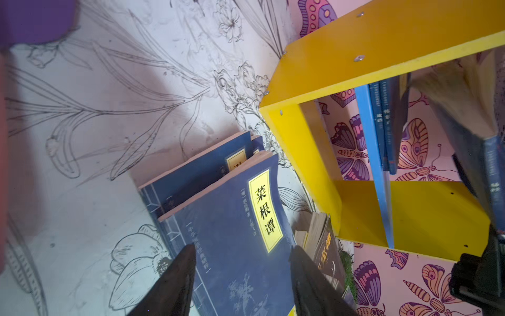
Question: How big is the gap between the gripper tips and the yellow label at (271, 229) in millimeters? Digits only.
Answer: 132

Question: I need to know whether the navy book at (374, 89) is less than 460 millimetres from the hand's fingertips.
Answer: yes

